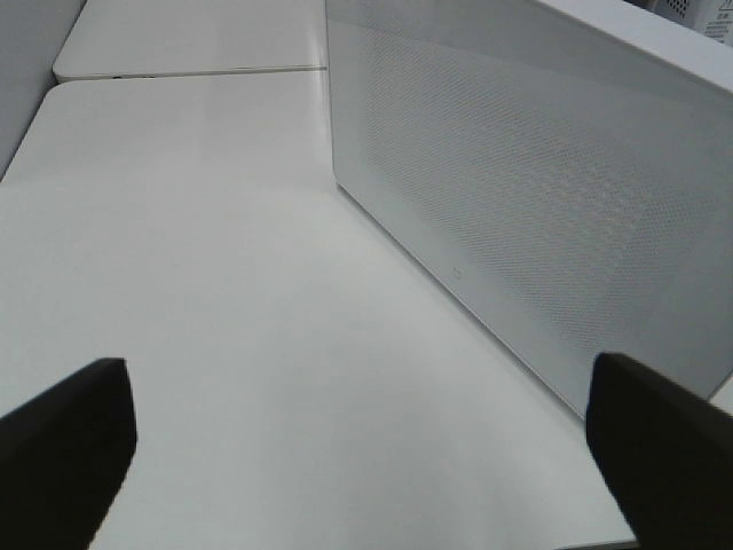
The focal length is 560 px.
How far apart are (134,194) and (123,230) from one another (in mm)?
49

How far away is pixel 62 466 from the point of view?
0.09 meters

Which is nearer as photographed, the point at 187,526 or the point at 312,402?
the point at 187,526

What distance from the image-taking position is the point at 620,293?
0.30 meters

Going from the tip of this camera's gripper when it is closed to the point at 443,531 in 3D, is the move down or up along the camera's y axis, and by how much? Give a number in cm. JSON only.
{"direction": "down", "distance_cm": 13.3}

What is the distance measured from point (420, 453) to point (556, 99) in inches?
9.02

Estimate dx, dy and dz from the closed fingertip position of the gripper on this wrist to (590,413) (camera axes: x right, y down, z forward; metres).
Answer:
(0.048, 0.003, 0.000)

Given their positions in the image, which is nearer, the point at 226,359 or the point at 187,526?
the point at 187,526

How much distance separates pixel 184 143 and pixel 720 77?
1.627 ft

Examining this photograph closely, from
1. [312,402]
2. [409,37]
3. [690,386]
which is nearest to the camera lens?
[690,386]

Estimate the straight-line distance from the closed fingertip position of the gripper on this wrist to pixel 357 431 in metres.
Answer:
0.27

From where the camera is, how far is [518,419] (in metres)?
0.38

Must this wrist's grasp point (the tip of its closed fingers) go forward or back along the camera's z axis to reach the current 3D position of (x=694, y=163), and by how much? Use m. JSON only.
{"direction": "forward", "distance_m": 0.113}

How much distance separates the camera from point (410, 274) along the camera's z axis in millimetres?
464

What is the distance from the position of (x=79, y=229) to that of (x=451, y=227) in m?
0.33

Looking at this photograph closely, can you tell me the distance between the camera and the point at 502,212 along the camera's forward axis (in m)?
0.35

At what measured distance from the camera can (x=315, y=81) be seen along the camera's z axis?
2.169 ft

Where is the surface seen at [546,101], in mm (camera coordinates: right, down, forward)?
(91, -74, 284)

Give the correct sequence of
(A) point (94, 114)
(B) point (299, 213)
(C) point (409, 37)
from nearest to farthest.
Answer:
(C) point (409, 37) < (B) point (299, 213) < (A) point (94, 114)

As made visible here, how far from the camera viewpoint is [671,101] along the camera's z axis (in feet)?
0.76

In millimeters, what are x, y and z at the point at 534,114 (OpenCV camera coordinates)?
(88, -71, 295)

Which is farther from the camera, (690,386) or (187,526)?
(187,526)

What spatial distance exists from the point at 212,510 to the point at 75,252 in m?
0.27

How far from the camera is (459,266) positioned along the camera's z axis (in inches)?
16.44

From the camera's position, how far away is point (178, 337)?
0.43m

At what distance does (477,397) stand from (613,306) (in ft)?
0.40

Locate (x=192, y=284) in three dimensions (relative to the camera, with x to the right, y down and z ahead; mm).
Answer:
(-140, 28, 463)
